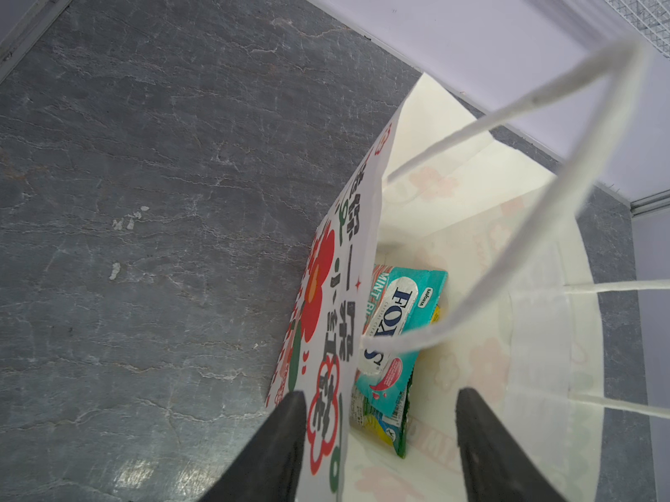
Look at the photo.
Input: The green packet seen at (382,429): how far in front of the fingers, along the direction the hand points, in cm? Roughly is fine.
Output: 10 centimetres
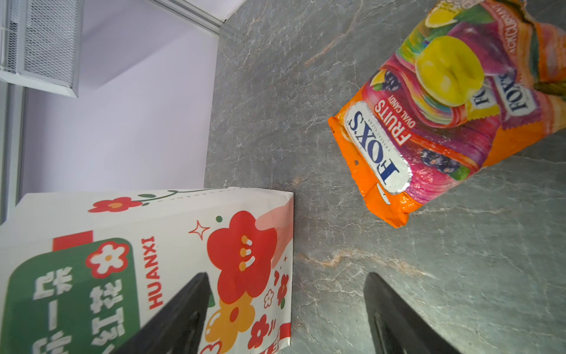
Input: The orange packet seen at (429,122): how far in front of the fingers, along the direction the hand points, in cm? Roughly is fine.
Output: 8 centimetres
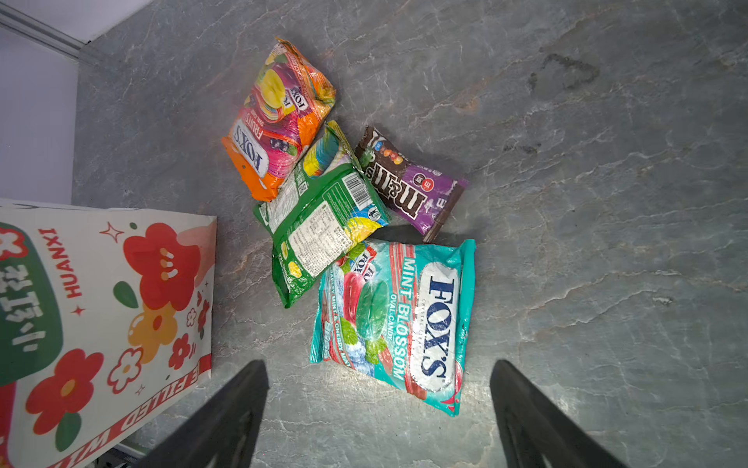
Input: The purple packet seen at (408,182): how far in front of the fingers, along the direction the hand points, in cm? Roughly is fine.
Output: 17 centimetres
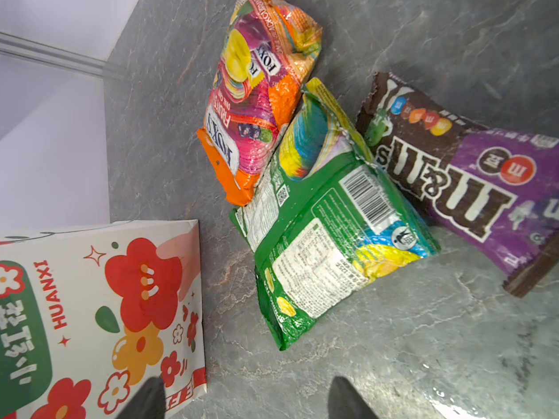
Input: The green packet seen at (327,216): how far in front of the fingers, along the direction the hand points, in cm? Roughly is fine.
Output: 10 centimetres
